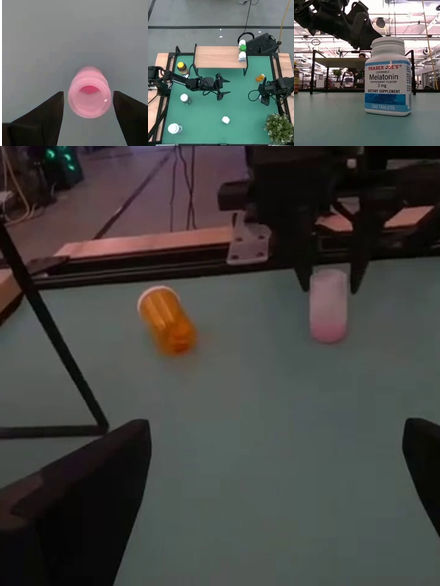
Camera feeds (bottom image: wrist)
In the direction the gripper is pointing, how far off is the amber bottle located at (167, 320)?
10.6 in
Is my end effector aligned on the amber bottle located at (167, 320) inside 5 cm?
No
